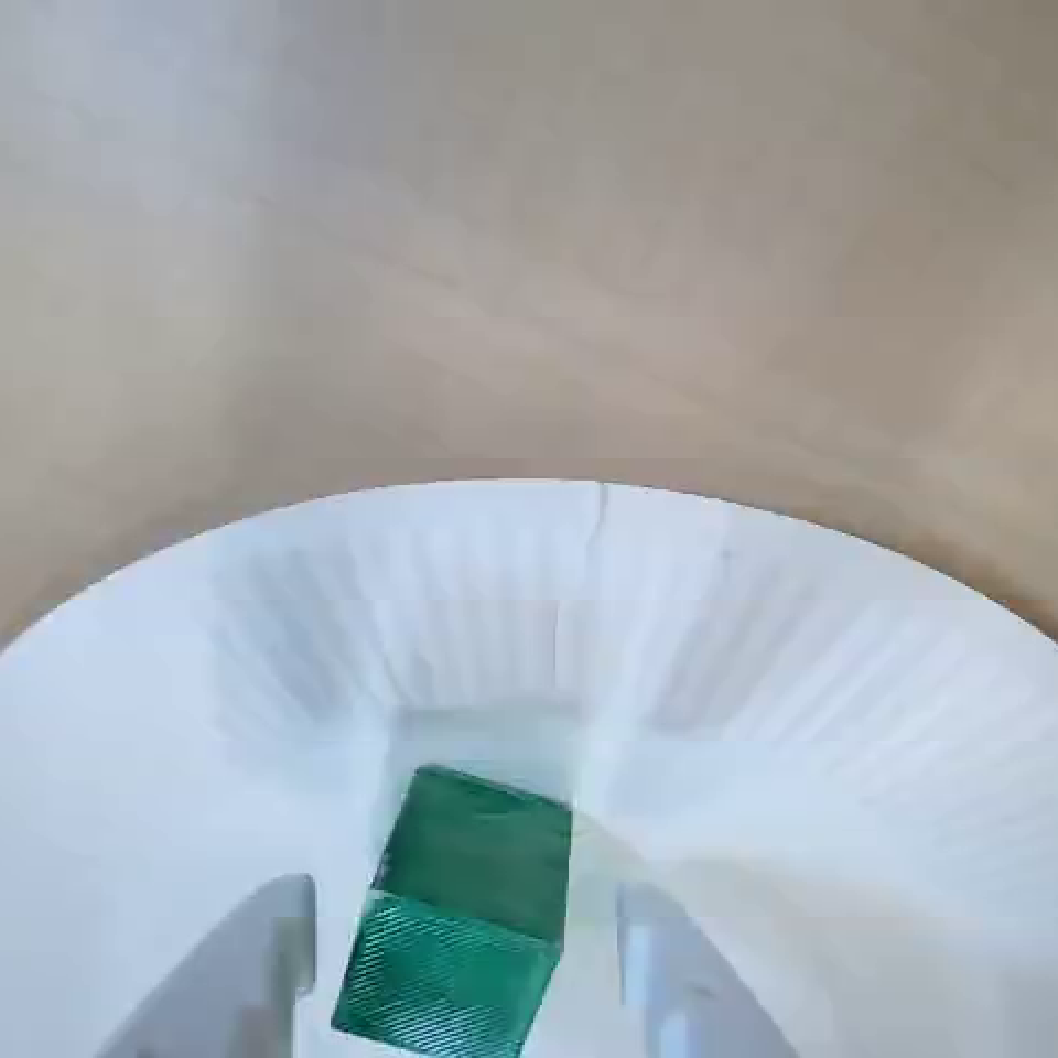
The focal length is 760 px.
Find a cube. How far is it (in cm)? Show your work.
Location: (457, 913)
Edge pixels: (372, 893), (562, 948)
Size in the image = √((562 − 372)² + (948 − 893)²) = 198 px
Real size ≈ 2.2 cm
Depth = focal length × real size / size in the image = 760 × 2.2 / 198 = 8.4 cm
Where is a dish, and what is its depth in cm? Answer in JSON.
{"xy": [843, 706], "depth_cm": 9.3}
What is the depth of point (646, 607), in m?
0.091
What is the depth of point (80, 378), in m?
0.090
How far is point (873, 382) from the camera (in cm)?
8.0
